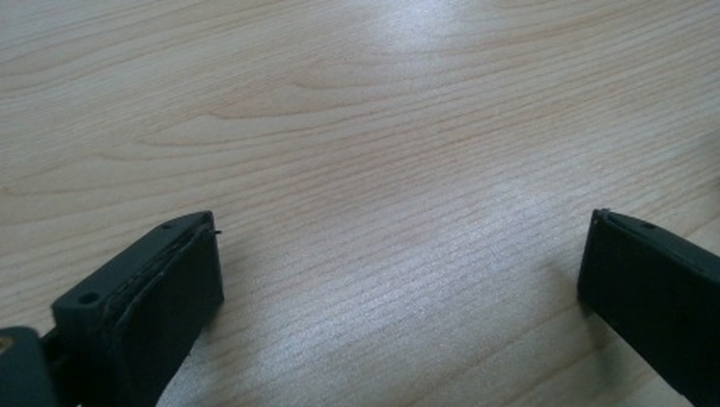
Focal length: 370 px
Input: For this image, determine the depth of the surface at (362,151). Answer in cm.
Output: 11.5 cm
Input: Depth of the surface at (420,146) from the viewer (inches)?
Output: 4.5 in
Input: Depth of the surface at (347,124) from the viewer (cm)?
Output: 11.9 cm
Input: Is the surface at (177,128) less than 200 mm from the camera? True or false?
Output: True
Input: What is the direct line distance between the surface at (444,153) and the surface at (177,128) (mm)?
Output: 86 mm
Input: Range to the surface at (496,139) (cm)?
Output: 11.6 cm
